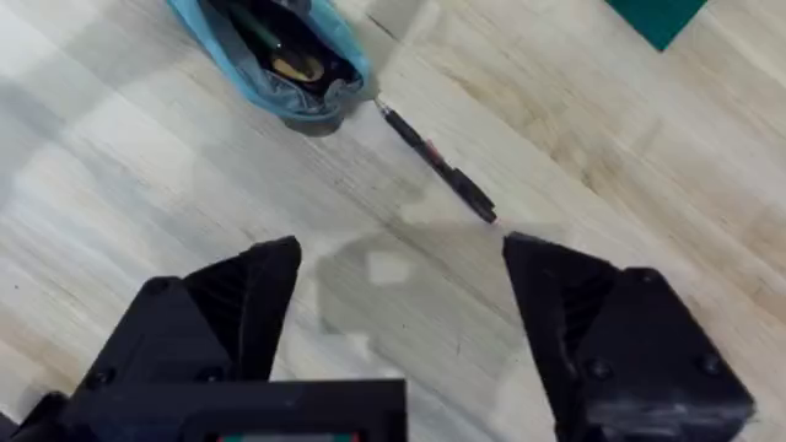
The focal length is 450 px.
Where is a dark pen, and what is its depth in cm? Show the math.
Pixel: (436, 162)
Edge pixels: (376, 99), (495, 218)
Size in the image = √((495 − 376)² + (218 − 99)²) = 168 px
True size ≈ 14.4 cm
Distance from the camera = focal length × true size ÷ size in the image = 450 × 14.4 ÷ 168 = 38.6 cm
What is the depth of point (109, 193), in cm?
37.5
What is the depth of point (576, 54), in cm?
39.2
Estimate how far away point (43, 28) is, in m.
0.373
